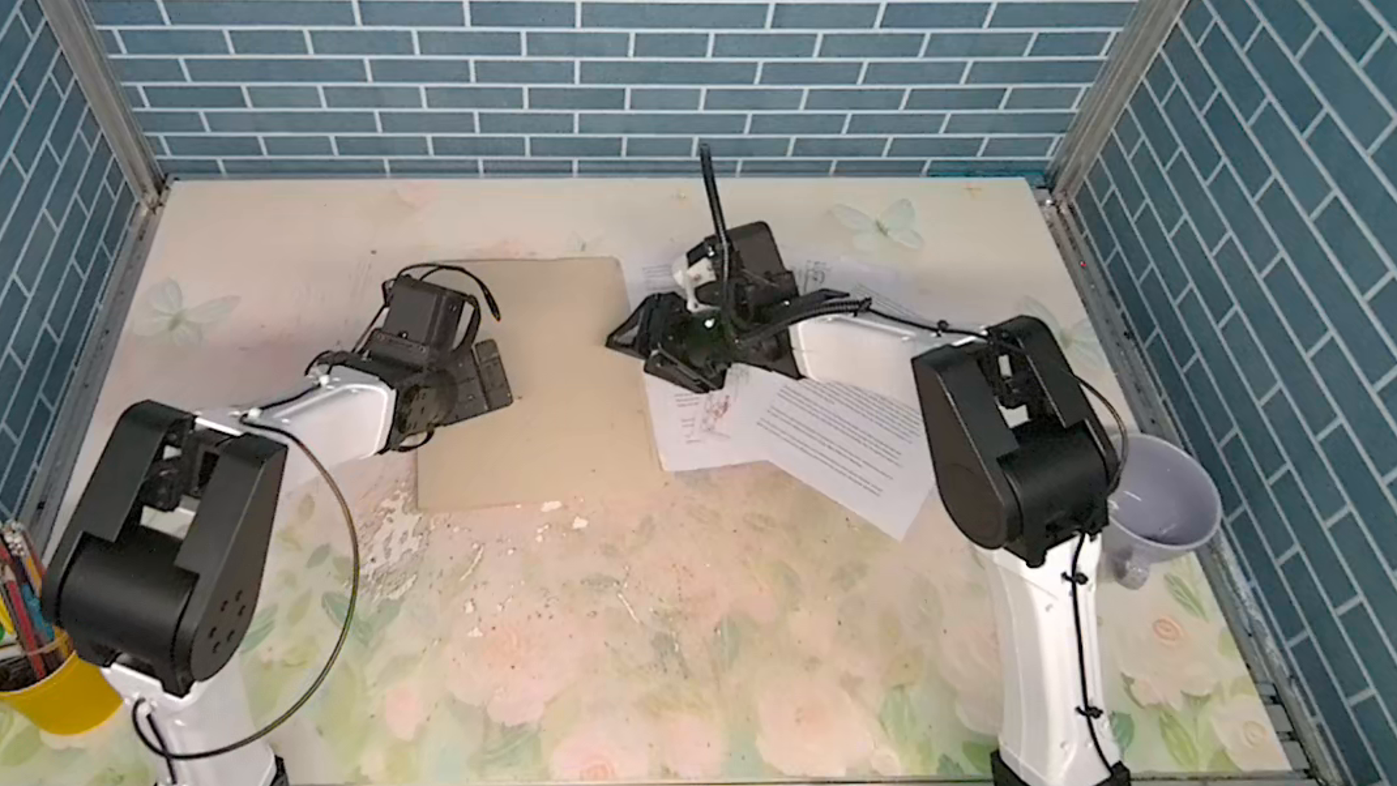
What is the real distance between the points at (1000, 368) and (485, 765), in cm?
52.3
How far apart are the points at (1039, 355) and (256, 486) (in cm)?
48.2
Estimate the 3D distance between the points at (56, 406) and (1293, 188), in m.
1.28
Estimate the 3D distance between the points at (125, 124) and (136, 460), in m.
0.78
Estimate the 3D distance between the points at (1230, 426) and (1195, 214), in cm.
22.6
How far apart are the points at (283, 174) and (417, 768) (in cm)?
75.4
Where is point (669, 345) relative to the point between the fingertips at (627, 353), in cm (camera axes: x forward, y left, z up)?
-10.0, -3.5, 1.7
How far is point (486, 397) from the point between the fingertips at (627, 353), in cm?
19.7
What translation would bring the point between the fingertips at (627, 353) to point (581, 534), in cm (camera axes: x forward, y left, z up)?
-10.5, 5.0, -16.7
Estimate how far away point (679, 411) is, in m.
1.03
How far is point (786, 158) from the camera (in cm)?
126.6
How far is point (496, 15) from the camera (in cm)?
109.0
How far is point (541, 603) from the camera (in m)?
0.89
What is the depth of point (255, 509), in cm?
51.2
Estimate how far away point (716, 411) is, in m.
1.02
